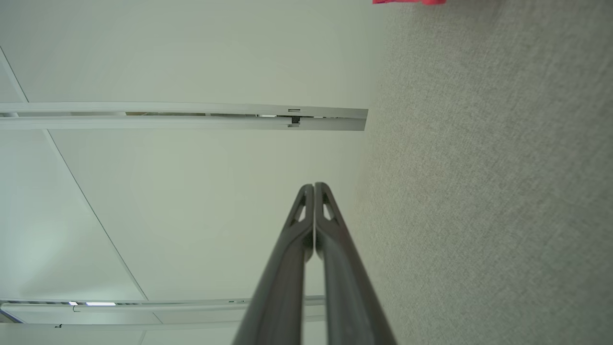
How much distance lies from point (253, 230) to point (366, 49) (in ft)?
2.598

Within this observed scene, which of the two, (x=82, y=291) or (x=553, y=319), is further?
(x=82, y=291)

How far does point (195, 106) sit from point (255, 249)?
66.9cm

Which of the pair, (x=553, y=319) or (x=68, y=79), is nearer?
(x=553, y=319)

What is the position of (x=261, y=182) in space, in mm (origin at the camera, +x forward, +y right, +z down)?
(864, -166, 48)

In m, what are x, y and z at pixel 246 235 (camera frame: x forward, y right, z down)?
(1.013, -0.257, 0.282)

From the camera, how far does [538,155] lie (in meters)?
0.120

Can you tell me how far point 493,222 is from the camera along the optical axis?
147 mm

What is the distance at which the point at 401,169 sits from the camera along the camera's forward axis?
0.854ft

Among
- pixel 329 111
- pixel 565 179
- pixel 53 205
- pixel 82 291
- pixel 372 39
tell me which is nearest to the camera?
pixel 565 179

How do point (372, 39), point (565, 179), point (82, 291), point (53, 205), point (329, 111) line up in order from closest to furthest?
1. point (565, 179)
2. point (372, 39)
3. point (329, 111)
4. point (53, 205)
5. point (82, 291)

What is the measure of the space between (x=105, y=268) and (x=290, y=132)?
45.61 inches

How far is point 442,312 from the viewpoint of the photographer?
0.192 metres

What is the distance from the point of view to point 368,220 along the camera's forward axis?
36.5 centimetres

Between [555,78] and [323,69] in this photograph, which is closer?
[555,78]

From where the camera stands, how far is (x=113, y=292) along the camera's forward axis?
4.027 ft

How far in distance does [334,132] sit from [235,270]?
84.0 cm

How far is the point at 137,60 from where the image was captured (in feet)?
2.073

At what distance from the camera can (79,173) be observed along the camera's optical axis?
82.2 centimetres

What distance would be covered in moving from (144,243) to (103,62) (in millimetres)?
755

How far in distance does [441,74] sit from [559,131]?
0.349ft

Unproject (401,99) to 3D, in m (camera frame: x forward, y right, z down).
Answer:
(0.265, 0.106, -0.078)

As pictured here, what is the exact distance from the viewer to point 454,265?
0.179 meters
